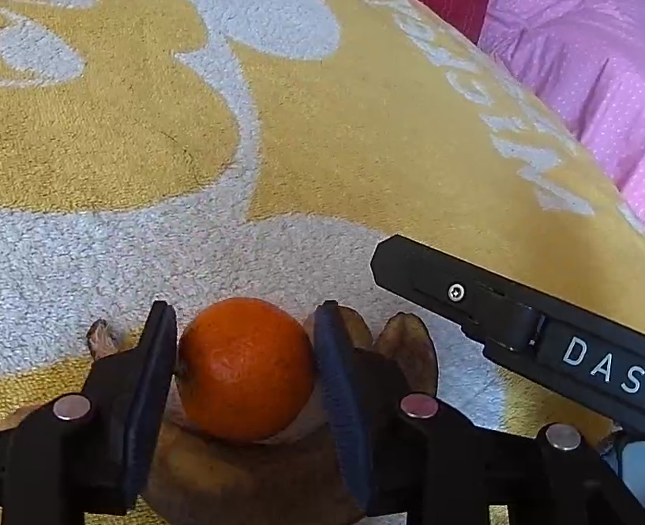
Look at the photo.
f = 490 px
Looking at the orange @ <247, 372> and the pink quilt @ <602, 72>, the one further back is the pink quilt.
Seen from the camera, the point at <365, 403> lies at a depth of 0.087 metres.
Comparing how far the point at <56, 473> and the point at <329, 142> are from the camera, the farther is the point at <329, 142>.
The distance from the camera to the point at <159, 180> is 0.191 metres.
